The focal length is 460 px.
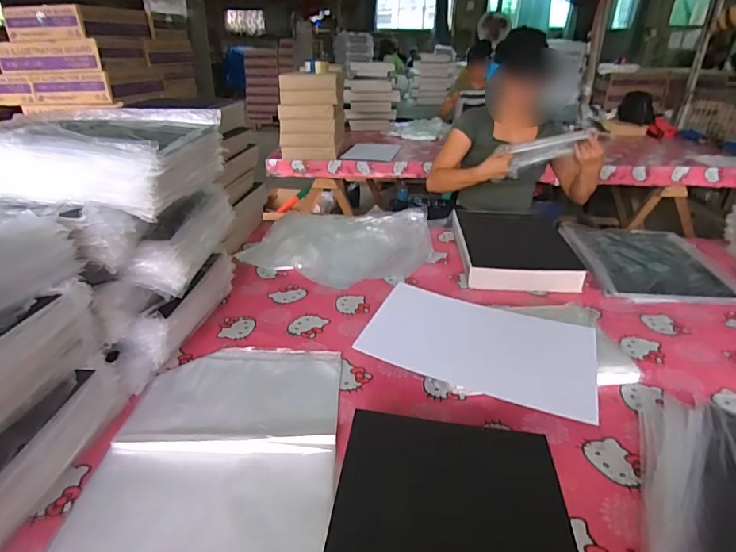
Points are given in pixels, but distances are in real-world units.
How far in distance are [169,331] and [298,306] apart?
330mm

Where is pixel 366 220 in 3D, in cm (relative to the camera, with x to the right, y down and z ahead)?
(-0.6, -17.3, 143.6)

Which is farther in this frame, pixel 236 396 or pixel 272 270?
pixel 272 270

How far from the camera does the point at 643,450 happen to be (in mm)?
666

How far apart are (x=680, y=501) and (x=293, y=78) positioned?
7.474 ft

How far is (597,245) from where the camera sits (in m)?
1.309

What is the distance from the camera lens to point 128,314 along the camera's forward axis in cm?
70.6

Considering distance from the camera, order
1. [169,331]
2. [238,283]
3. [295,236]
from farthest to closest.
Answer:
1. [295,236]
2. [238,283]
3. [169,331]

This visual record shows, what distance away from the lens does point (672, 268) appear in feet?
3.869

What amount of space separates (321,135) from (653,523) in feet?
6.831

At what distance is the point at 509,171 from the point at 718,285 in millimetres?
667

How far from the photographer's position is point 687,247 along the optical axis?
128.9cm

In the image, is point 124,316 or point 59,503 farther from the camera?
point 124,316

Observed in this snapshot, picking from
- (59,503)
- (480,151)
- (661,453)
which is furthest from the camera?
(480,151)

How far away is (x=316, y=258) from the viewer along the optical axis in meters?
1.194

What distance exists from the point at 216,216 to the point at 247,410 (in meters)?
0.379

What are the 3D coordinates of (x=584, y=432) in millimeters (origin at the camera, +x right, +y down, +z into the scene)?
(319, 231, 697)

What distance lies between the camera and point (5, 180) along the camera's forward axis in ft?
2.170

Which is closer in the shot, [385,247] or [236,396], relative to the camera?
[236,396]

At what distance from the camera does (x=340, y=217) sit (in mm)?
1442

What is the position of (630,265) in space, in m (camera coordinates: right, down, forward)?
(0.655, -0.027, 1.186)

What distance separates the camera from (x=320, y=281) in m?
1.124
